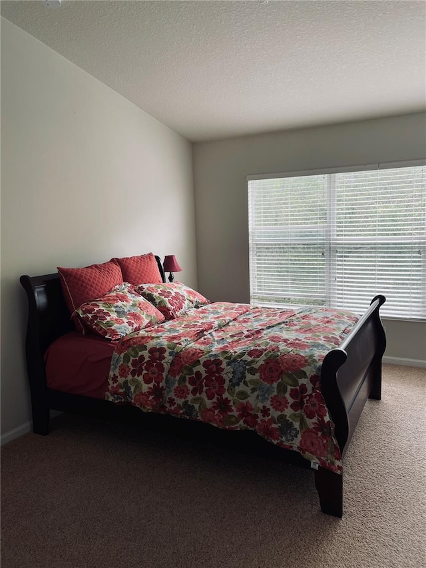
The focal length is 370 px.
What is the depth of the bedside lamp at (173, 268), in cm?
390.0
